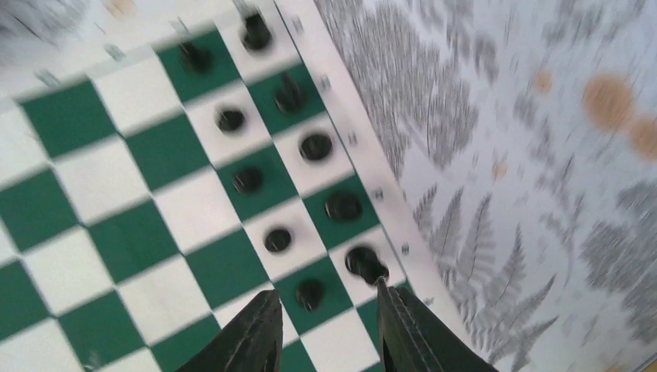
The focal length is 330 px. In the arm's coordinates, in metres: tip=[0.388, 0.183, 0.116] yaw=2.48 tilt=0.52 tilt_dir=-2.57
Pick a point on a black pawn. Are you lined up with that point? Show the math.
Black pawn: at (308, 294)
Going straight down, the gripper lands at: (306, 254)
Gap right in the picture ≈ 0.001 m
Gap up in the picture ≈ -0.021 m
Picture right, in the arm's axes = (cos(yaw), sin(yaw)) = (cos(2.48), sin(2.48)) = (-0.789, 0.614)
Picture up, in the arm's axes = (-sin(yaw), cos(yaw)) = (-0.614, -0.789)
Move = gap right × picture right + gap up × picture up = 0.001 × (-0.789, 0.614) + (-0.021) × (-0.614, -0.789) = (0.012, 0.017) m
New position = tip + move = (0.388, 0.183) + (0.012, 0.017) = (0.400, 0.200) m
Distance to move = √(0.012² + 0.017²) = 0.021 m
Lined up (within 0.02 m)? 0.021 ≥ 0.02, so no
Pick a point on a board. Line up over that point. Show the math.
Board: at (138, 261)
Going straight down, the gripper lands at: (306, 254)
Gap right in the picture ≈ -0.093 m
Gap up in the picture ≈ 0.000 m
Picture right, in the arm's axes = (cos(yaw), sin(yaw)) = (cos(2.48), sin(2.48)) = (-0.789, 0.614)
Picture up, in the arm's axes = (-sin(yaw), cos(yaw)) = (-0.614, -0.789)
Move = gap right × picture right + gap up × picture up = -0.093 × (-0.789, 0.614) + 0.000 × (-0.614, -0.789) = (0.073, -0.057) m
New position = tip + move = (0.388, 0.183) + (0.073, -0.057) = (0.461, 0.126) m
Distance to move = √(0.073² + (-0.057)²) = 0.093 m
Lined up before moving (within 0.02 m)? 0.093 ≥ 0.02, so no
